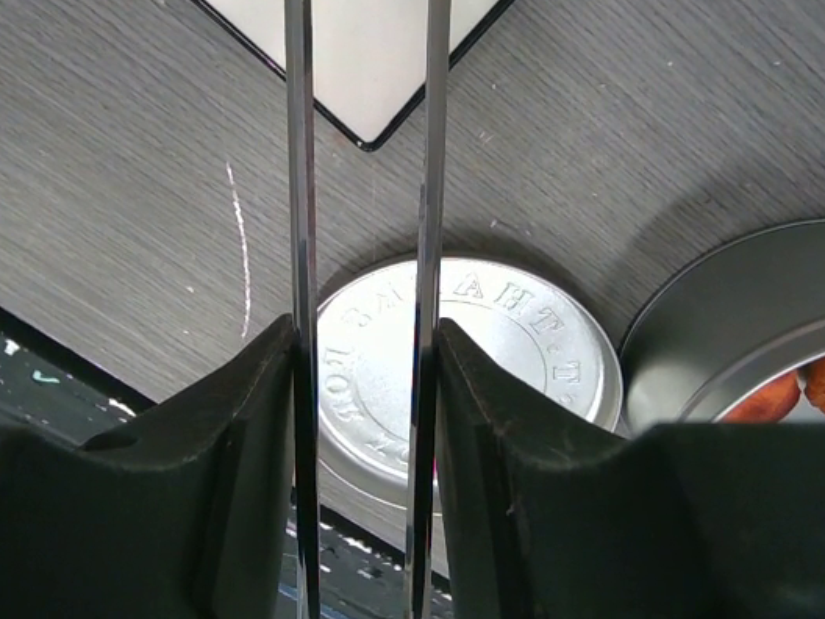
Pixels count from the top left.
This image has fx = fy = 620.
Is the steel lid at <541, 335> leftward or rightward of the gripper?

Right

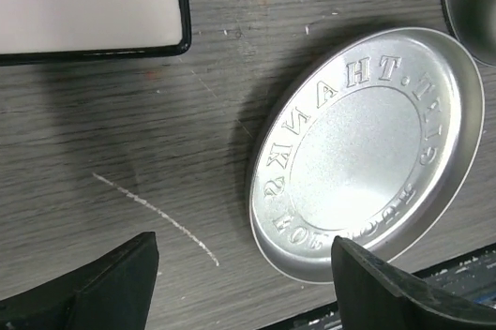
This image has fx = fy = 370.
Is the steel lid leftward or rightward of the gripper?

Right

